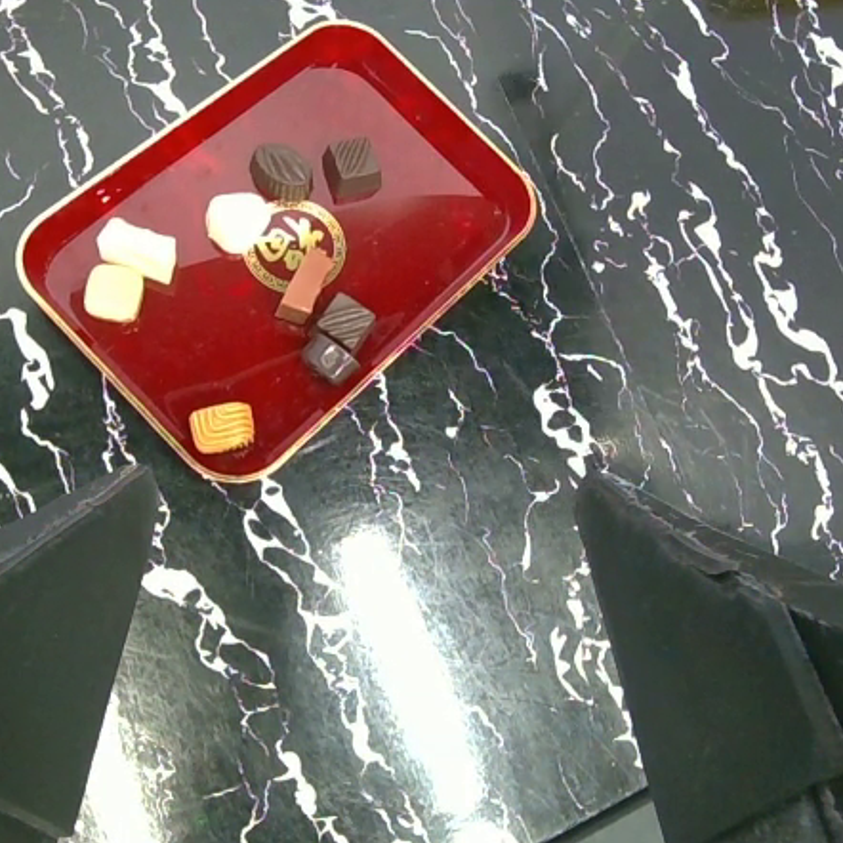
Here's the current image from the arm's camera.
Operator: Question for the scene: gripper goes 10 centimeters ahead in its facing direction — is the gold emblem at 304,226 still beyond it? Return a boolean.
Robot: True
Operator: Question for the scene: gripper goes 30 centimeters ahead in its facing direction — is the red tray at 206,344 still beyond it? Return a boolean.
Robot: False
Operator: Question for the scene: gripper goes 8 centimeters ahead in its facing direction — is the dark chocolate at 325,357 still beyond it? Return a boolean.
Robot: True
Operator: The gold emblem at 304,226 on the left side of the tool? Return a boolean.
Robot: True
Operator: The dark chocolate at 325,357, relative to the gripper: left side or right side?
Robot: Left.
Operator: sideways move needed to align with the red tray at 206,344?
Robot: Left 3.3 inches.
